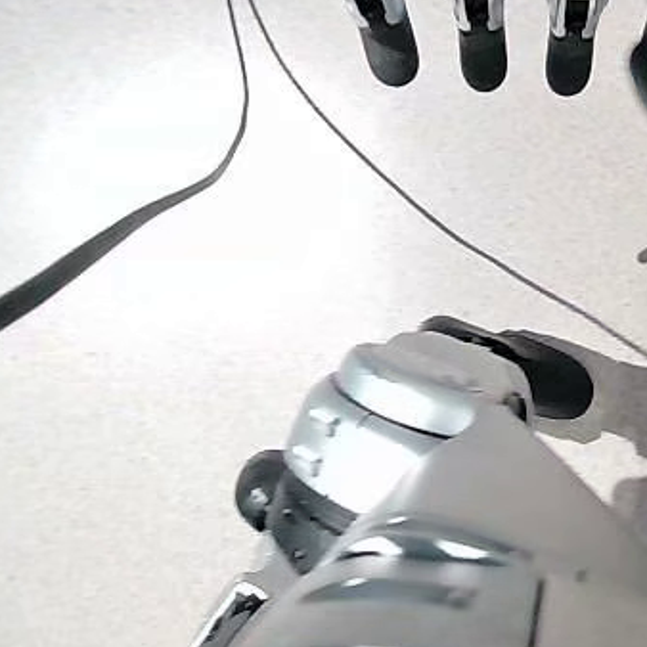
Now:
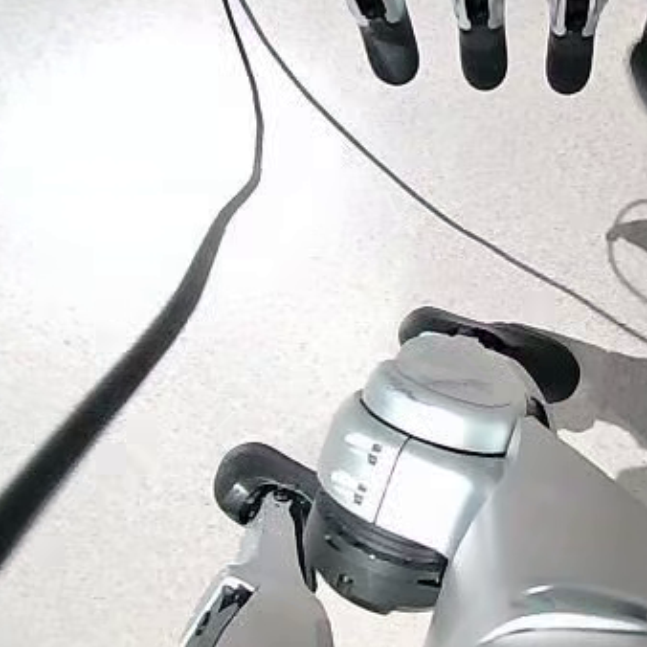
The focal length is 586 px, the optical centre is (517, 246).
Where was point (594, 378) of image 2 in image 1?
[609, 392]
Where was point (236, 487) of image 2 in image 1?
[255, 492]
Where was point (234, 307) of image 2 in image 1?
[251, 318]
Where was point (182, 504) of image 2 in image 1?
[199, 516]
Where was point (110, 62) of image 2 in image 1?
[138, 84]
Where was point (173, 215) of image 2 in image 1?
[194, 229]
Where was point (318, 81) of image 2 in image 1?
[335, 98]
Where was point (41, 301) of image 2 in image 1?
[68, 313]
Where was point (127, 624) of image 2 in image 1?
[142, 637]
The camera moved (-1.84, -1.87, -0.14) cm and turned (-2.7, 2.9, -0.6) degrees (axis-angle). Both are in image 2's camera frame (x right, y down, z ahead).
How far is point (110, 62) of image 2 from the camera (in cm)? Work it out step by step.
In image 1: (138, 84)
Lens distortion: too large to triangulate
Estimated depth ≈ 59.3 cm
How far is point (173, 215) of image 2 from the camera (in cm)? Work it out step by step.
In image 1: (194, 229)
Lens distortion: small
Without the rotation = (194, 229) rotated by (2.7, -2.9, 0.6) degrees = (154, 197)
Parallax in x = 154 − 173 = -19 px
Pixels from centre = 154 − 517 = -363 px
Depth = (focal length × move right − pixels from centre × move ahead) / parallax = (586 × (-1.84) − (-363) × (-0.14)) / (-19) = (-1078.24 − 50.82) / (-19) = -1129.06 / (-19) = 59.4 cm
